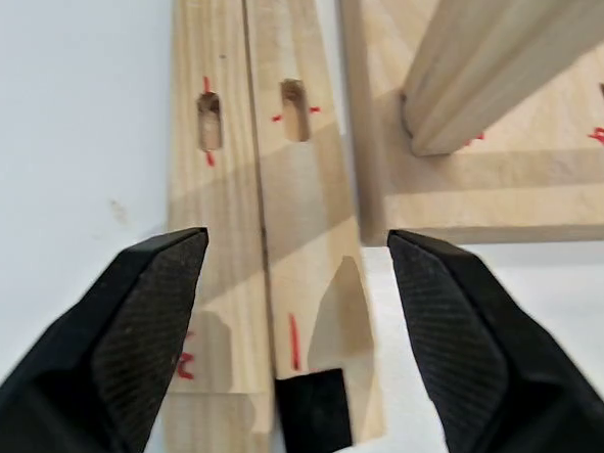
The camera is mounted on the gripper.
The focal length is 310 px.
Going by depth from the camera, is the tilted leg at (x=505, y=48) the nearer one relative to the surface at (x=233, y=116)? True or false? true
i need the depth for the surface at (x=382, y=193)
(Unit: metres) 0.124
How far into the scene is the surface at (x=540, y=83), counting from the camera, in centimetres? 9.0
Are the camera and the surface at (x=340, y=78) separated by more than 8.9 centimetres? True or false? true
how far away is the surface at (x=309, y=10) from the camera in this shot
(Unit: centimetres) 15.5
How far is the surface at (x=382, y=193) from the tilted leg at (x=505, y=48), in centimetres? 5.8
